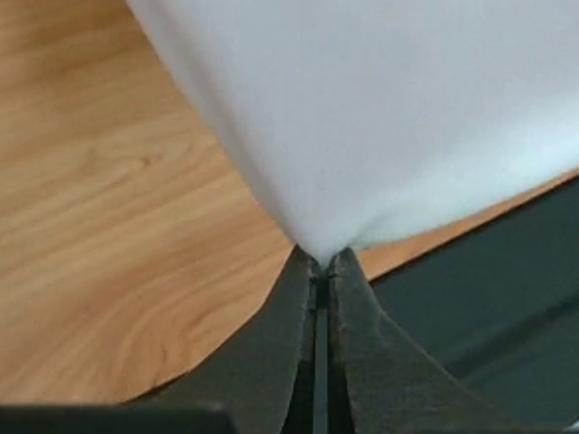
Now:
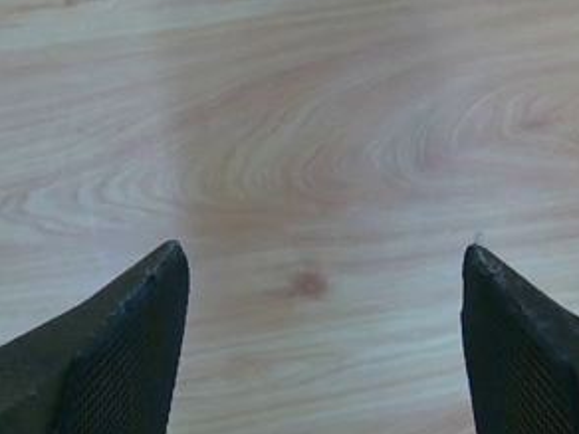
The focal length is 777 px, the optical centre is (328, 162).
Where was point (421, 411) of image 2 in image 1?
[36, 305]
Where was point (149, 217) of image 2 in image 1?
out of view
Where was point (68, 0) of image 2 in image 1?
out of view
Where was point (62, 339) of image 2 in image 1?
on the gripper
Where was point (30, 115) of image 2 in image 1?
out of view
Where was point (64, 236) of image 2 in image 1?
out of view
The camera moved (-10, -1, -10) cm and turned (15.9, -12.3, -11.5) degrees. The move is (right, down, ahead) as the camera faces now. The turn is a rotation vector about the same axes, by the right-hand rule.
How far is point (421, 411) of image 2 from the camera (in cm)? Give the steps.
Same point in image 1: (36, 305)
Lens distortion: small
With the camera's turn undone = (36, 305) rotated by (-15.9, 12.3, 11.5) degrees = (154, 480)
Parallax in x = 154 − 421 = -267 px
Pixels from centre = 154 − 328 = -174 px
Depth = (focal length × move right − pixels from centre × move ahead) / parallax = (777 × (-10) − (-174) × (-10)) / (-267) = (-7770 − 1740) / (-267) = -9510 / (-267) = 35.6 cm
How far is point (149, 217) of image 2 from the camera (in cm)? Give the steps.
Same point in image 1: out of view, so can't triangulate
Depth by eye ≈ 33.1 cm
